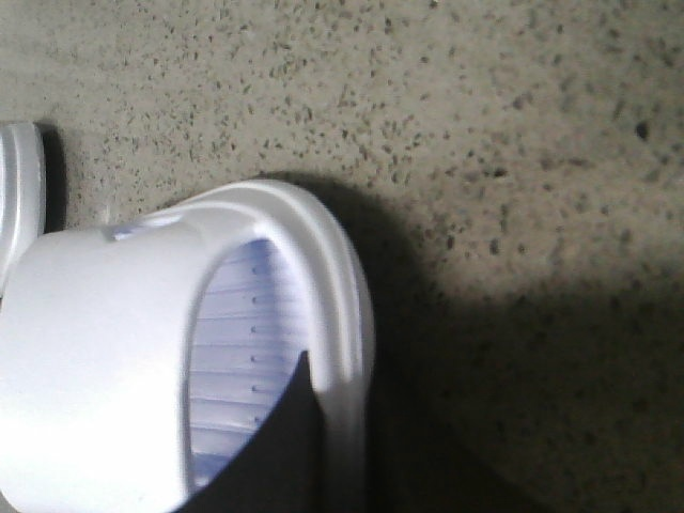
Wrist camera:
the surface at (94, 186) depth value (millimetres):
256
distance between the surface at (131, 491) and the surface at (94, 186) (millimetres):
178
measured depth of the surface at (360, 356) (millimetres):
97
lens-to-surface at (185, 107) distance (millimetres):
194
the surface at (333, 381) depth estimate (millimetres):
94
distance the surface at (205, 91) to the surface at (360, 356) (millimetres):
126
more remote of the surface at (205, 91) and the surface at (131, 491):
surface at (205, 91)
